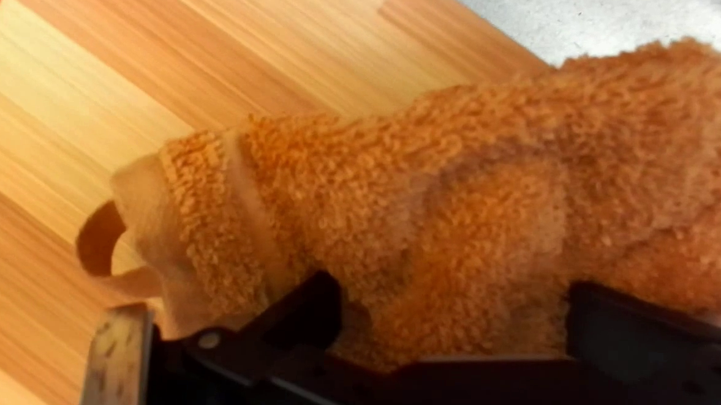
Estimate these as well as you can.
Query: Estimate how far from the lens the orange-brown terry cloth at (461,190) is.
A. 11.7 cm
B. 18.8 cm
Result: A.
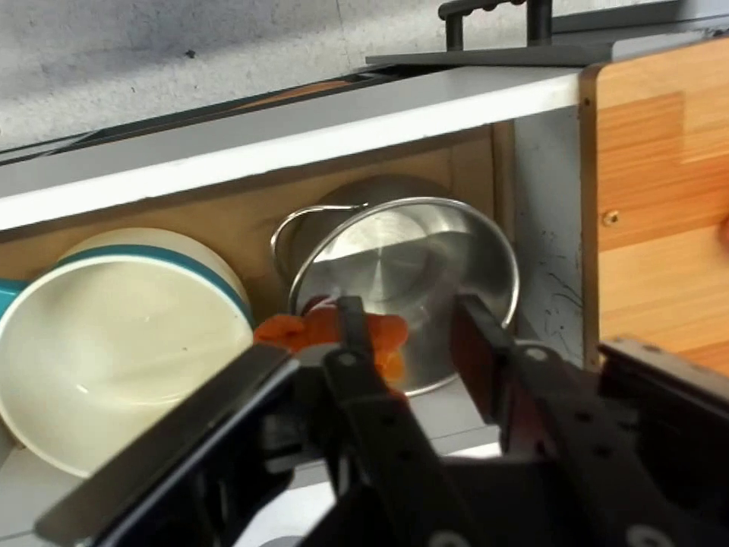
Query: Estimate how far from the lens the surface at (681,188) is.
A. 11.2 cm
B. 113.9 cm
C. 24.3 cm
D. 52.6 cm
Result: C.
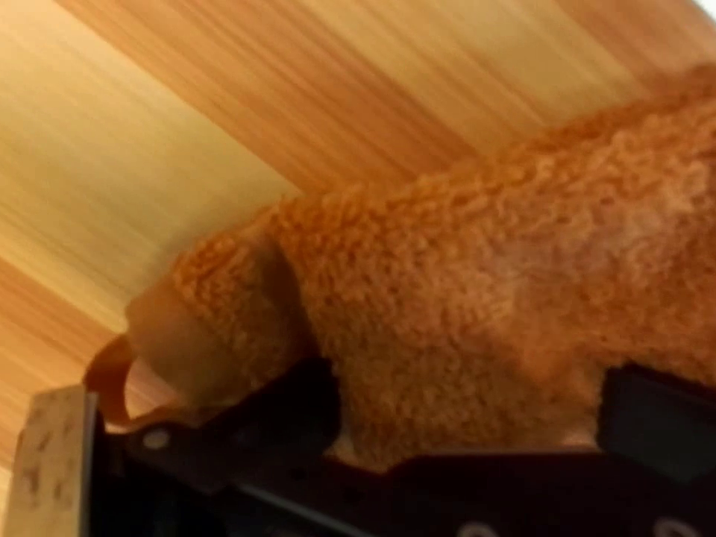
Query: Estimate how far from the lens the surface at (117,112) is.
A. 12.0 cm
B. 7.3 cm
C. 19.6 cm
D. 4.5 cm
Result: A.
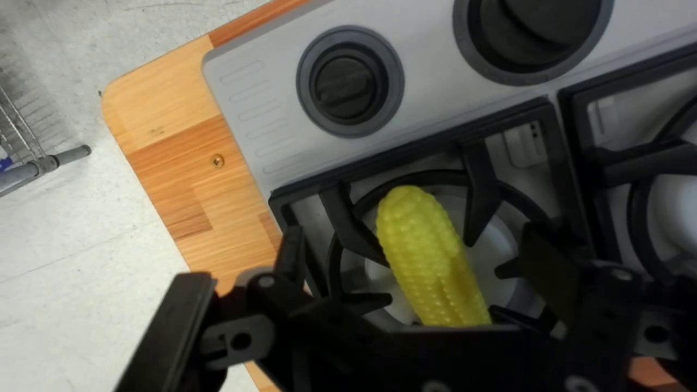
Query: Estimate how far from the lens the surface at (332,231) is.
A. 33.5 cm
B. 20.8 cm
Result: B.
